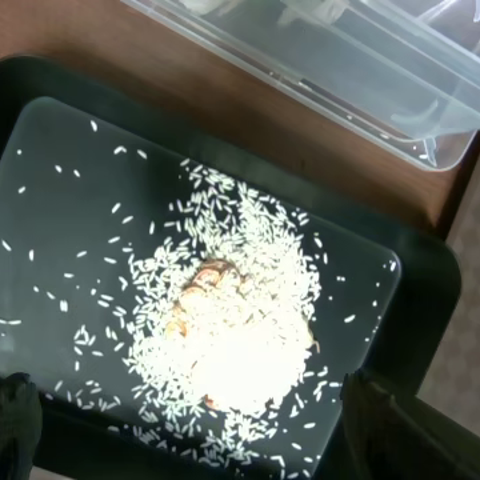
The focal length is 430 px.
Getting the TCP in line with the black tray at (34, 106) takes 3.3 inches to the left and 1.3 inches up.
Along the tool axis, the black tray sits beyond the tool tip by 6.9 inches.
